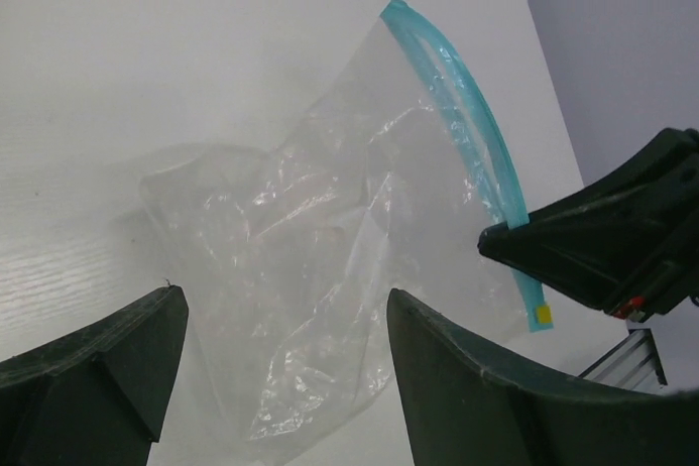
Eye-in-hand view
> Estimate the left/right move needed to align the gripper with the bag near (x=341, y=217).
4.4 cm to the right
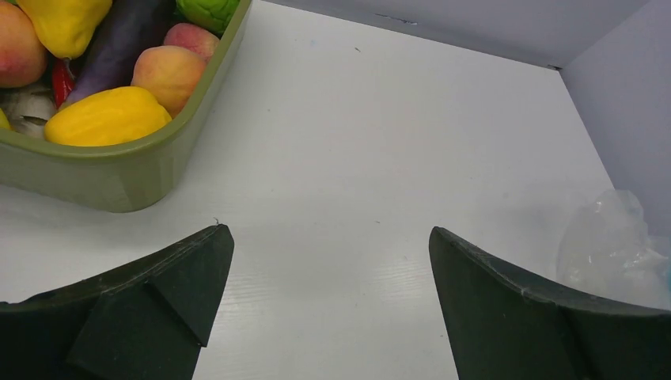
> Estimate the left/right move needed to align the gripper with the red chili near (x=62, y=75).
26.6 cm to the left
